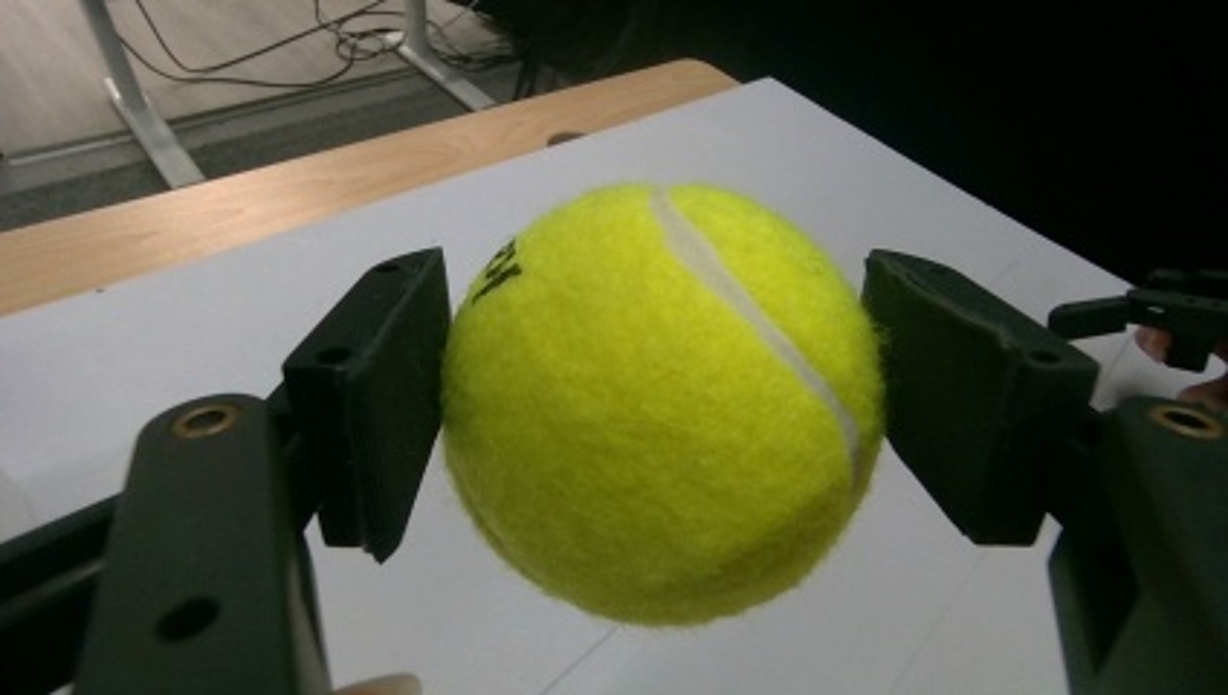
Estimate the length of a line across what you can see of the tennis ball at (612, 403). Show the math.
Actual size ~ 5.5 cm
Endpoints: (444, 403), (881, 403)
Size in the image = 881 - 444 = 437 px
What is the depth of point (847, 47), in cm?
114.5
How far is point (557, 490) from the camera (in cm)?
6.8
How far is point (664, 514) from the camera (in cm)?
6.6
